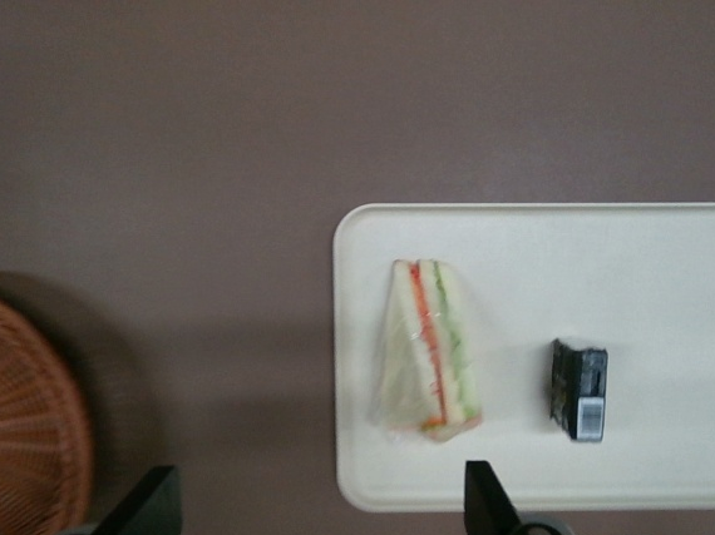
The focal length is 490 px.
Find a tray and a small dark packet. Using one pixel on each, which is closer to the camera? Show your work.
Tray: at (683, 251), depth ≈ 40.9 cm
Small dark packet: at (578, 390), depth ≈ 36.7 cm
Depths: 36.7 < 40.9
Closer: small dark packet
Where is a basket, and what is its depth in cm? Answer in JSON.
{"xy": [24, 439], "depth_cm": 41.8}
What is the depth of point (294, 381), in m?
0.424
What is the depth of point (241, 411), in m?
0.427
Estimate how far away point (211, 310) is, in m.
0.419
